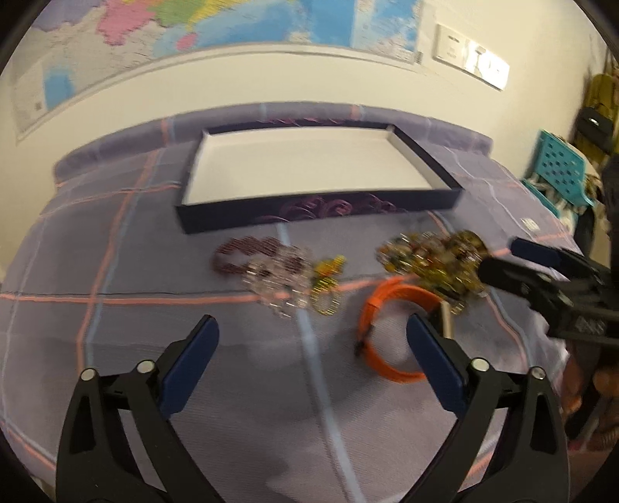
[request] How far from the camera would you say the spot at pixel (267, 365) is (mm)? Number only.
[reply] 125
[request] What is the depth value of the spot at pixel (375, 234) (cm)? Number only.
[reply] 20.7
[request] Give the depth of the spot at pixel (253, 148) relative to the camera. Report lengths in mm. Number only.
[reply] 295
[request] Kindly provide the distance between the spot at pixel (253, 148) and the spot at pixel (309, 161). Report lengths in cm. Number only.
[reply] 8.2
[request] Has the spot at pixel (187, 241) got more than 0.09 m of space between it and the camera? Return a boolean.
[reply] True
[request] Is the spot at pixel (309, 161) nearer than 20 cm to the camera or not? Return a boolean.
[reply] False
